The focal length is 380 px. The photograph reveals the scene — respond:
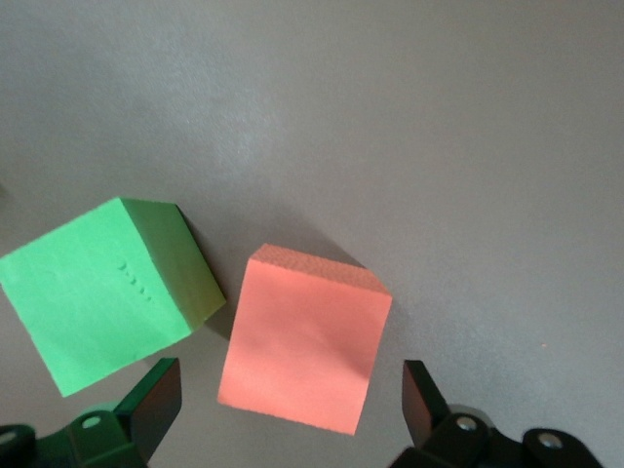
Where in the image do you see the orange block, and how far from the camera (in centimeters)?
(304, 336), 15.3 centimeters

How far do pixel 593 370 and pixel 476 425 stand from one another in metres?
0.175

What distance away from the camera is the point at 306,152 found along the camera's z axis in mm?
207

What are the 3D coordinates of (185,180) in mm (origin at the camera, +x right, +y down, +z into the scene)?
(-71, -31, 206)

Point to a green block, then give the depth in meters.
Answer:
[98,293], 0.151 meters

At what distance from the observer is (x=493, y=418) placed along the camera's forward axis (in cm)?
22.0

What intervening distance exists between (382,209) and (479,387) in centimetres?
11.9

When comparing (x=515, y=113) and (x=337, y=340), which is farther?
(x=515, y=113)

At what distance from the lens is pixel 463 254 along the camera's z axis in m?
0.212

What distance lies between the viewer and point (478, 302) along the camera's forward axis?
0.215m

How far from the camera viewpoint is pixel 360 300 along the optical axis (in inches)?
5.99

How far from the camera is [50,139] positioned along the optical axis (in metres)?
0.203

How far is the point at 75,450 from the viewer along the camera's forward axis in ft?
0.284

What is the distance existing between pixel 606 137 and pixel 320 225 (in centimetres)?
16.8

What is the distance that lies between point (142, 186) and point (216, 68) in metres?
0.076

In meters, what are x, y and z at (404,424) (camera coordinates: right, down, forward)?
(0.052, 0.109, 0.219)

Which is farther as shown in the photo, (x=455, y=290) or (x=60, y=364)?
(x=455, y=290)

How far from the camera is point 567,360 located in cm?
21.8
